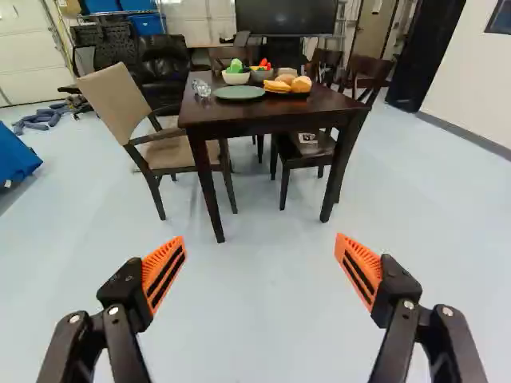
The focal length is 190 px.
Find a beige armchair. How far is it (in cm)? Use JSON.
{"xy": [120, 104], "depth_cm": 88.4}
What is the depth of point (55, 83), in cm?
337.9
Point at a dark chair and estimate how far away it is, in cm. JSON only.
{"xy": [307, 148], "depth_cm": 114.7}
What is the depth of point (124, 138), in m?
0.87
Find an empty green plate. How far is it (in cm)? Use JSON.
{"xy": [239, 92], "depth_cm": 92.0}
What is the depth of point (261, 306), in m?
0.85
